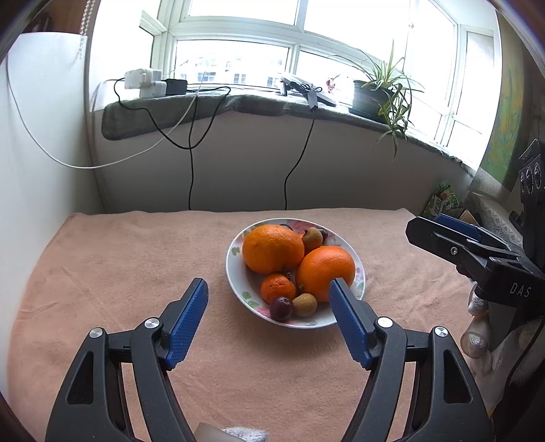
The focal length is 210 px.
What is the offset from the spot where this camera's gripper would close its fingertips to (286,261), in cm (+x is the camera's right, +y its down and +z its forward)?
(2.0, 0.4, 9.4)

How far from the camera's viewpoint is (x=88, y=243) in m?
0.250

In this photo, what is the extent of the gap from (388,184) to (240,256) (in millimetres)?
579

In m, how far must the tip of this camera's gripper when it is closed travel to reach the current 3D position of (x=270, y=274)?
0.098

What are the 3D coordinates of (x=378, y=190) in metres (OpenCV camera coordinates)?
(0.357, -0.116, 0.609)

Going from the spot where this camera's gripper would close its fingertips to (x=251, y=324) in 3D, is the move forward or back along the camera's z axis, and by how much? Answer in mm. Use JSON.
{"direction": "forward", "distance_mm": 81}

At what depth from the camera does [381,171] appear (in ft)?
1.853

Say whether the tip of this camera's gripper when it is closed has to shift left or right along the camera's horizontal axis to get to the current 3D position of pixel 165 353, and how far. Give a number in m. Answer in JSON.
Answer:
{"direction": "left", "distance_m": 0.038}

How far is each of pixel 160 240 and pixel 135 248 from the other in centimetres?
4.3

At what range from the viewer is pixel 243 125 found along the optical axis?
0.407 meters

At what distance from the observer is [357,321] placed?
0.251ft

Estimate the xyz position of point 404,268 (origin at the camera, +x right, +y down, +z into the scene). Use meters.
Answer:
(0.240, 0.075, 0.309)

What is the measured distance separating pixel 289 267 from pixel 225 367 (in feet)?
0.420

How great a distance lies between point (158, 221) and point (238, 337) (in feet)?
0.766

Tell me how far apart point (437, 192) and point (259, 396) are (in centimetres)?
95.3

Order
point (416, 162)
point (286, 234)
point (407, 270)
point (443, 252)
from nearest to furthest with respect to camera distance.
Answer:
point (443, 252) → point (286, 234) → point (407, 270) → point (416, 162)

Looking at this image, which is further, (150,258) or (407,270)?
(407,270)

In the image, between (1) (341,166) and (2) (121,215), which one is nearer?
(2) (121,215)

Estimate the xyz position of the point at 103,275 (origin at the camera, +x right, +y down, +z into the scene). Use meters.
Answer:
(-0.228, 0.068, 0.216)

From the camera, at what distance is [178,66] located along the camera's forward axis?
82.1cm

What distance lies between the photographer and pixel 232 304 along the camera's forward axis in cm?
22.9

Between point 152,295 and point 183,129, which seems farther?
point 183,129

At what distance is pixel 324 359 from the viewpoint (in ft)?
0.599

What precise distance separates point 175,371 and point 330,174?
533 mm

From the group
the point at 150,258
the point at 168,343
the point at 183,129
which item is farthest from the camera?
the point at 183,129

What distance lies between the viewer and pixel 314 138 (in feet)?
1.506

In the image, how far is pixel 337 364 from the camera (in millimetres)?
176
